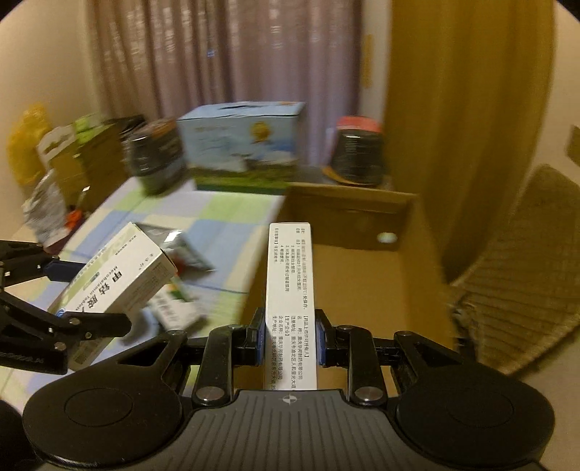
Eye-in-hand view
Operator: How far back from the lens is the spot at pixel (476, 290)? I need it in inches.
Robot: That's 29.3 inches.
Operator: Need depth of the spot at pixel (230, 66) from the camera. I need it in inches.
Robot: Approximately 49.2 inches.
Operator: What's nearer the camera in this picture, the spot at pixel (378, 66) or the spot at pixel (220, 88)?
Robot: Closer: the spot at pixel (378, 66)
